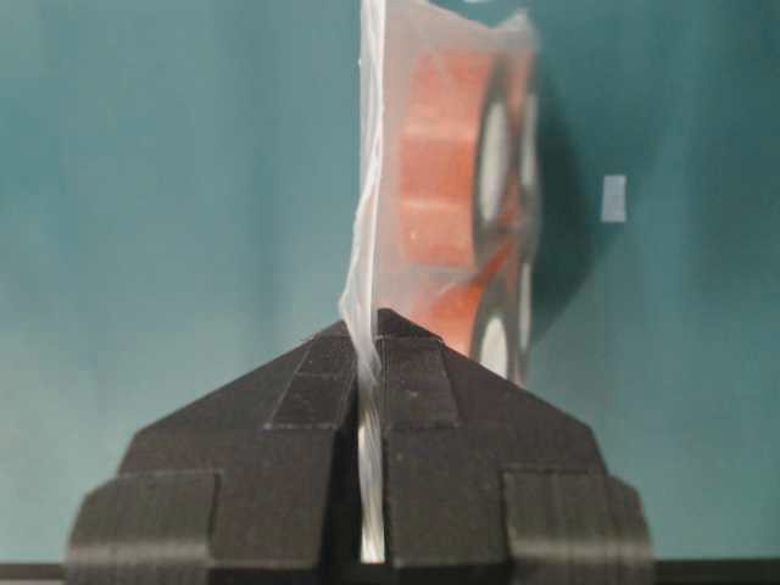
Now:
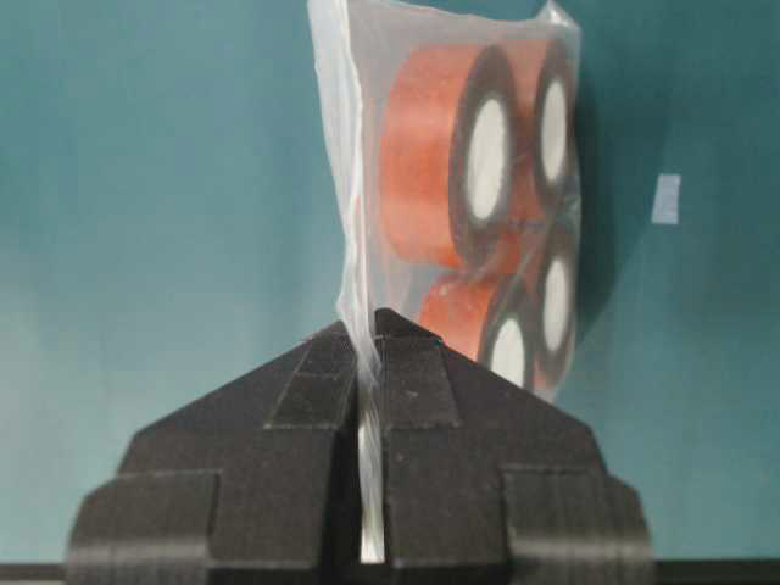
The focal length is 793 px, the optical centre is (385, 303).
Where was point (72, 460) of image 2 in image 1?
[65, 461]
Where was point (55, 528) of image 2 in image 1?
[50, 528]
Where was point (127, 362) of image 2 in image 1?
[115, 365]
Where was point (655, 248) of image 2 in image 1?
[605, 246]
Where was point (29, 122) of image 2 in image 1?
[23, 138]
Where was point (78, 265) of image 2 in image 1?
[69, 272]
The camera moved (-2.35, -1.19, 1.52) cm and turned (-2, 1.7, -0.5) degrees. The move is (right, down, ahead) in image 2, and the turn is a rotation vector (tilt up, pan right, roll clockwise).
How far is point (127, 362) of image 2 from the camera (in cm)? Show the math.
In image 1: (115, 365)
Lens distortion: small
Corrected for the turn = (115, 365) rotated by (2, -1.7, 0.5) degrees = (89, 335)
Shift in x = 89 - 127 = -38 px
Pixels from centre = 89 - 385 = -296 px
Depth = (focal length × move right - pixels from centre × move ahead) / shift = (793 × (-2.35) - (-296) × 1.52) / (-38) = (-1863.55 - (-449.92)) / (-38) = -1413.63 / (-38) = 37.2 cm
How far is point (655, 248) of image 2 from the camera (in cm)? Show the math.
In image 1: (605, 246)
Lens distortion: small
Corrected for the turn = (605, 246) rotated by (2, -1.7, 0.5) degrees = (581, 220)
Shift in x = 581 - 655 = -74 px
Pixels from centre = 581 - 385 = 196 px
Depth = (focal length × move right - pixels from centre × move ahead) / shift = (793 × (-2.35) - 196 × 1.52) / (-74) = (-1863.55 - 297.92) / (-74) = -2161.47 / (-74) = 29.2 cm
